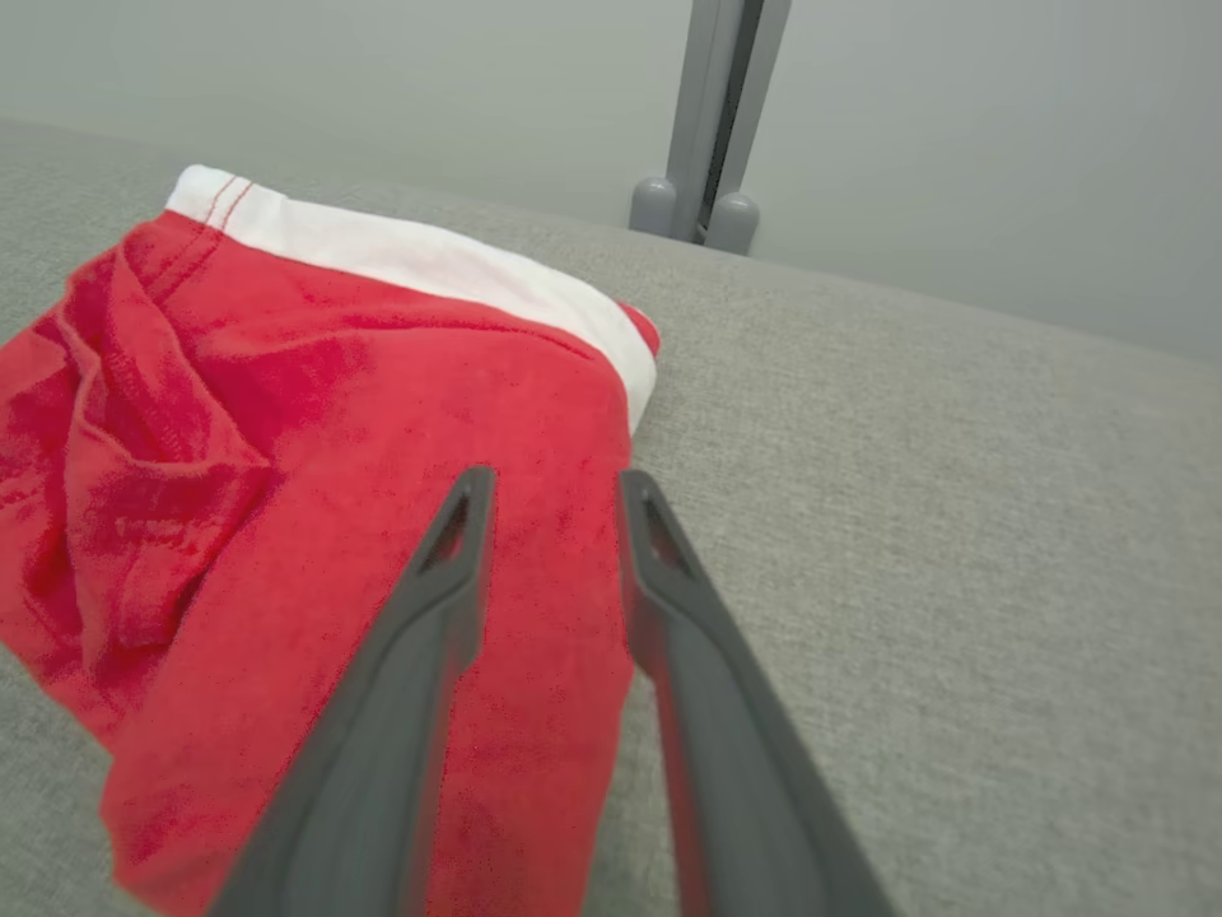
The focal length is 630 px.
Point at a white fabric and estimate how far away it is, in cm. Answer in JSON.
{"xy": [404, 252], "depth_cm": 18.5}
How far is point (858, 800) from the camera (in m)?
0.132
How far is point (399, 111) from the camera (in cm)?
56.6
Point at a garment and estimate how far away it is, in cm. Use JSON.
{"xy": [161, 494], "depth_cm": 11.8}
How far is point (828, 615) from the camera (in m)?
0.159
